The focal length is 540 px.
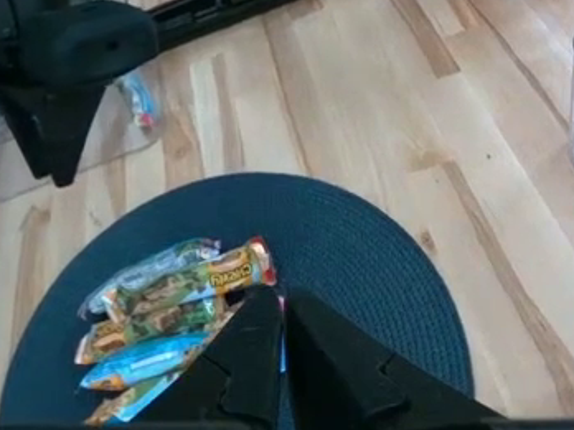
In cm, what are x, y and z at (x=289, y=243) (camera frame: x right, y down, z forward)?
(0.1, 2.4, 46.1)

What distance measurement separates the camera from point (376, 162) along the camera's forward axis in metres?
0.492

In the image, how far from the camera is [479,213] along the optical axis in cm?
43.9

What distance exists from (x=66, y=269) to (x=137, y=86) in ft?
0.700

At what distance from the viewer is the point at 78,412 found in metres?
0.420

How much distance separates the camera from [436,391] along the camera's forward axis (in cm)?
6.7

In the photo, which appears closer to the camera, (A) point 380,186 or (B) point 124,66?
(B) point 124,66

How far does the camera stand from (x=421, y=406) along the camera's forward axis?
2.48 inches

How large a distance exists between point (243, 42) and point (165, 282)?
0.350 m

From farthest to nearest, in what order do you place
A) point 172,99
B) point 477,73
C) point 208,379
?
point 172,99
point 477,73
point 208,379

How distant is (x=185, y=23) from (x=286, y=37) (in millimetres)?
135

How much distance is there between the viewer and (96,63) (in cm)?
26.7

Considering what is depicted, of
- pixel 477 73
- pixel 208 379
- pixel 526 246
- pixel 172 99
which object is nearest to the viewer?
pixel 208 379

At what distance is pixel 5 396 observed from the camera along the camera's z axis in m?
0.445

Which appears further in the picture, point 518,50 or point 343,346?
point 518,50

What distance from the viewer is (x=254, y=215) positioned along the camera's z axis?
0.486m

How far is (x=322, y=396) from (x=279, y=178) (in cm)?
42.9

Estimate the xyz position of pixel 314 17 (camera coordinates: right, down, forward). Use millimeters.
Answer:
(30, -229, 630)

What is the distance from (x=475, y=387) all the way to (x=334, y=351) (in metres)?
0.330

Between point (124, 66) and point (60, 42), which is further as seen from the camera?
point (124, 66)

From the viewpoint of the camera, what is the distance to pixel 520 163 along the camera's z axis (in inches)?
17.88

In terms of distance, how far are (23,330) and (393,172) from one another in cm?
36.7

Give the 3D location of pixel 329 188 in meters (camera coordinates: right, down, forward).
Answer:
(0.036, -0.023, 0.483)
